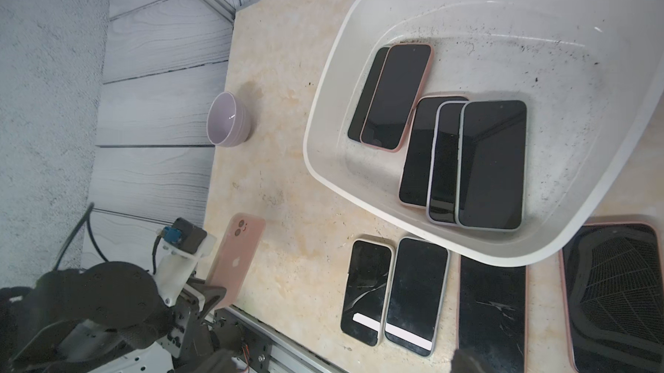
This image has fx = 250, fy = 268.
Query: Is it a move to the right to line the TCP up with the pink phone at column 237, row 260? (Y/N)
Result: N.
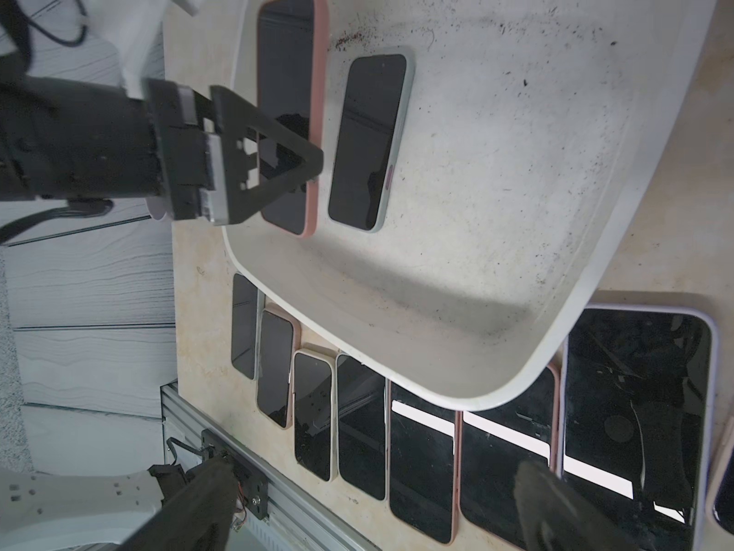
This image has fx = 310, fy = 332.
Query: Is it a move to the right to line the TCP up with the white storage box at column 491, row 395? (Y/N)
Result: Y.
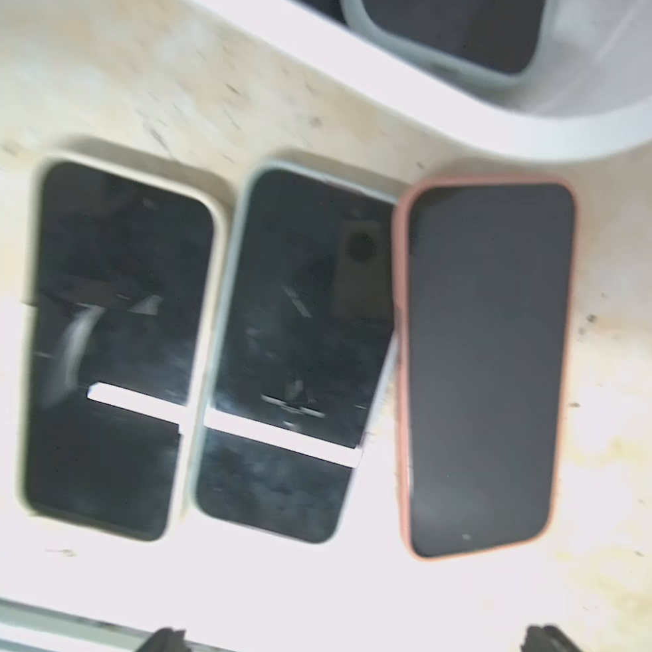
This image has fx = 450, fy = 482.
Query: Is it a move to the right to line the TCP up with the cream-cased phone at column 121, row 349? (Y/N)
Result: N.
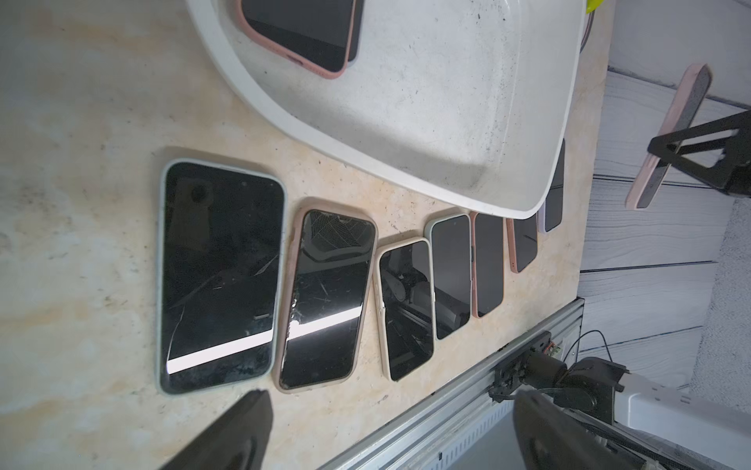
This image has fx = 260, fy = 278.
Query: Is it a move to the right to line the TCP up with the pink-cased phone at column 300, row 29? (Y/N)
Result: N.
